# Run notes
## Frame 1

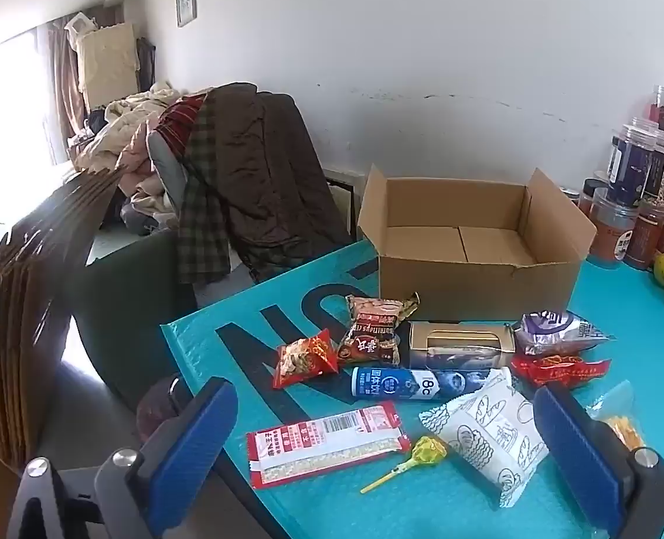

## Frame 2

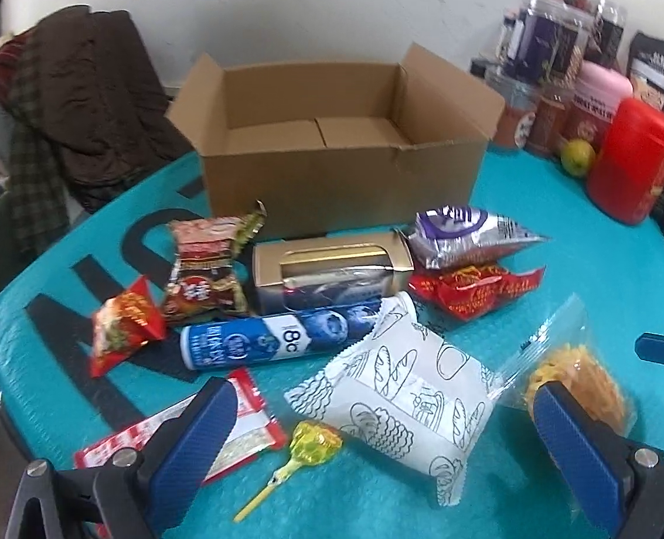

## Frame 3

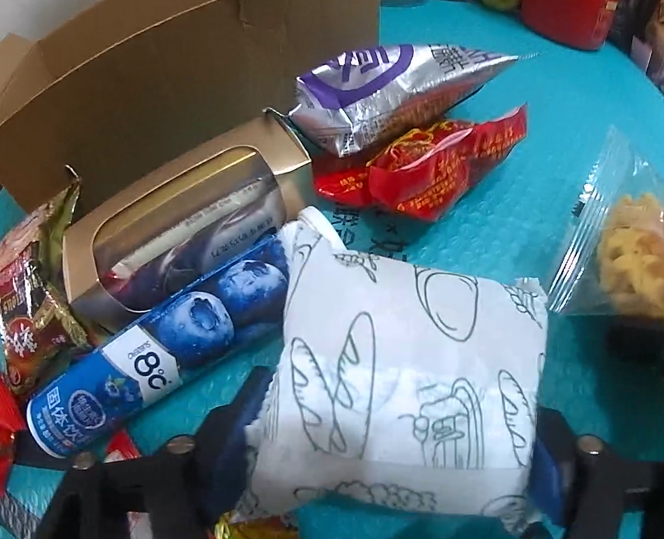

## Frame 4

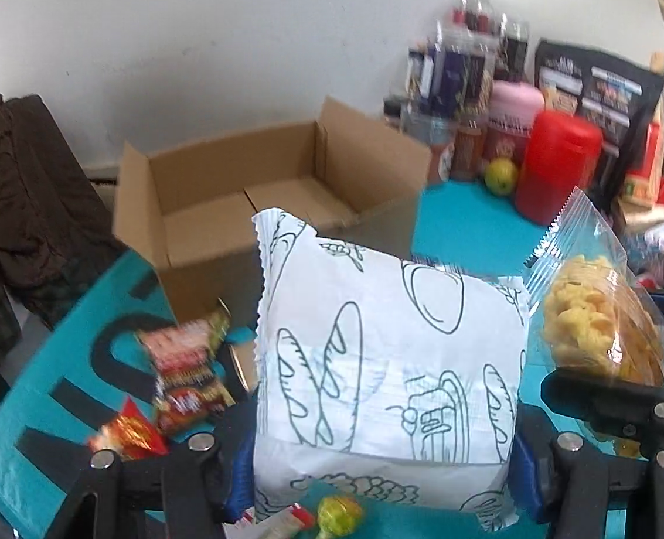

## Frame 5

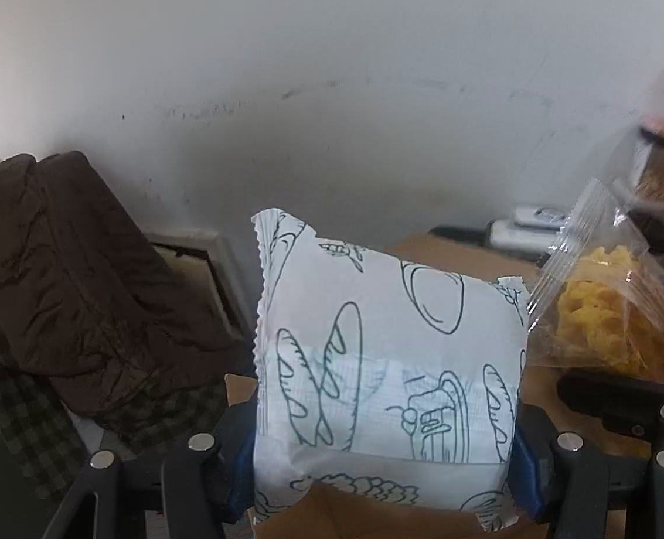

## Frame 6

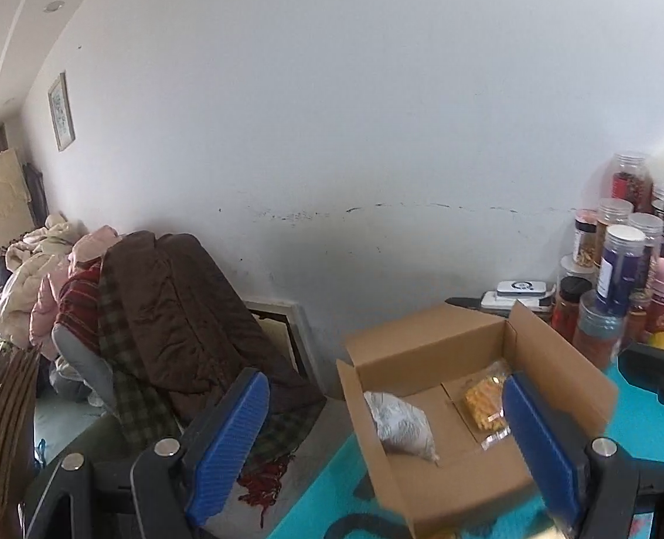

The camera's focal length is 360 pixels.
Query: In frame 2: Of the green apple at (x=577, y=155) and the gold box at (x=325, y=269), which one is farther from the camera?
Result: green apple
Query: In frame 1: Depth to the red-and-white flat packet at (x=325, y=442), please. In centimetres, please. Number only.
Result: 27.9
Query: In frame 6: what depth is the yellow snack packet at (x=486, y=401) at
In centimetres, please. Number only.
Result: 41.3
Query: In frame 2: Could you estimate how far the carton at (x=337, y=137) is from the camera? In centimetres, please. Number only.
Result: 42.5
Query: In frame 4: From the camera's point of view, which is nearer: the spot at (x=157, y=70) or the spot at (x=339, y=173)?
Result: spot at (x=339, y=173)
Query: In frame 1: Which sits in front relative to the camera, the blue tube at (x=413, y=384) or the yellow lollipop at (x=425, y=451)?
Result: yellow lollipop
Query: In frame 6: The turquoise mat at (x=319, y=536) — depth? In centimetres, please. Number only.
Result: 32.6
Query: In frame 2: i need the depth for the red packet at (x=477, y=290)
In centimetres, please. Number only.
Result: 21.7
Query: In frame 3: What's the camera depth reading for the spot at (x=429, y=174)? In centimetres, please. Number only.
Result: 11.6
